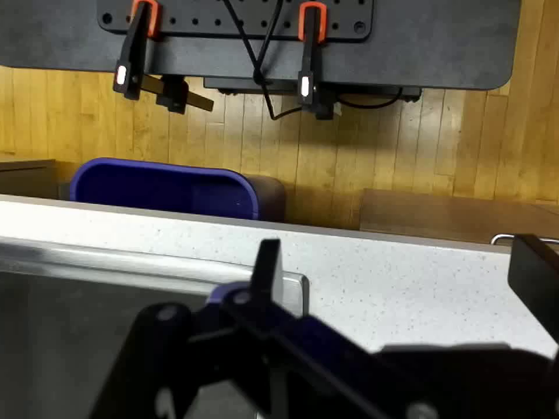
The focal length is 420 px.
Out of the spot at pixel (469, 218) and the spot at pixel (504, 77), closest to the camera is the spot at pixel (504, 77).
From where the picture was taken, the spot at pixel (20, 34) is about 0.522 m away.
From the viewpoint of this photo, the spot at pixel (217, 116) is 1.302 m away.
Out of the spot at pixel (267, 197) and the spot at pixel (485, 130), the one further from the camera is the spot at pixel (485, 130).
